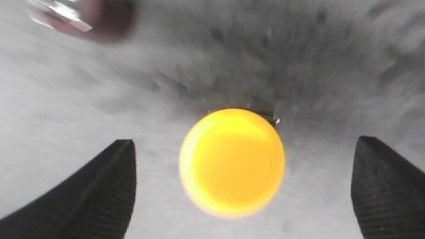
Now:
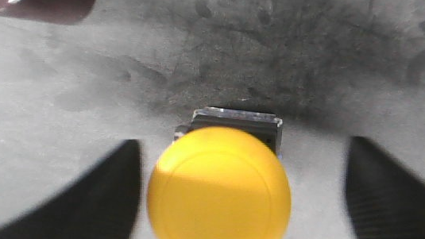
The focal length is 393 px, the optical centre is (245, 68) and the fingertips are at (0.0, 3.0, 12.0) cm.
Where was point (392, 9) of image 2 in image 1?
[364, 36]
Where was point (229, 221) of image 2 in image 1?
[242, 173]
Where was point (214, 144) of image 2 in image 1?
[231, 119]
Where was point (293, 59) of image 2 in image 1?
[288, 73]
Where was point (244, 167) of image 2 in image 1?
[253, 134]
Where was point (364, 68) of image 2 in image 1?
[343, 81]
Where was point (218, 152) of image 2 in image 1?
[234, 124]
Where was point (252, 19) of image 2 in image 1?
[255, 43]
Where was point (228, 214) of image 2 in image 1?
[241, 167]
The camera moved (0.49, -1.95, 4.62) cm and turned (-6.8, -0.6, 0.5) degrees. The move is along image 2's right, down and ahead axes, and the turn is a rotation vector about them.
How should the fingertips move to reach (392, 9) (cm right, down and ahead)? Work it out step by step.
Same point in image 1: (364, 36)
Lens distortion: small
Without the rotation = (364, 36) rotated by (6.8, 0.6, -0.5) degrees = (370, -13)
Shift in x = 370 - 392 = -22 px
Pixels from centre = 370 - 245 = 125 px
Depth = (focal length * move right - pixels from centre * move ahead) / shift = (393 * 0.49 - 125 * 4.62) / (-22) = (192.57 - 577.5) / (-22) = -384.93 / (-22) = 17.5 cm
Right of the camera = (x - centre x) * depth / focal length = (392 - 245) * 17.5 / 393 = 6.5 cm
Down from the camera = (y - centre y) * depth / focal length = (9 - 68) * 17.5 / 393 = -2.6 cm
From the fingertips = (right, down, depth) - fingertips = (6.5, -2.6, 17.5) - (0.0, 3.0, 12.0) = (6.5, -5.6, 5.5) cm
Between the fingers? no
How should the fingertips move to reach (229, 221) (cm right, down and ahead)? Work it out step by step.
Same point in image 1: (242, 173)
Lens distortion: small
Without the rotation = (242, 173) rotated by (6.8, 0.6, -0.5) degrees = (247, 124)
Shift in y = 124 - 221 = -97 px
Pixels from centre = 124 - 68 = 56 px
Depth = (focal length * move down - pixels from centre * move ahead) / shift = (393 * (-1.95) - 56 * 4.62) / (-97) = (-766.35 - 258.72) / (-97) = -1025.07 / (-97) = 10.6 cm
Right of the camera = (x - centre x) * depth / focal length = (229 - 245) * 10.6 / 393 = -0.4 cm
Down from the camera = (y - centre y) * depth / focal length = (221 - 68) * 10.6 / 393 = 4.1 cm
From the fingertips = (right, down, depth) - fingertips = (-0.4, 4.1, 10.6) - (0.0, 3.0, 12.0) = (-0.4, 1.1, -1.4) cm
Between the fingers? yes
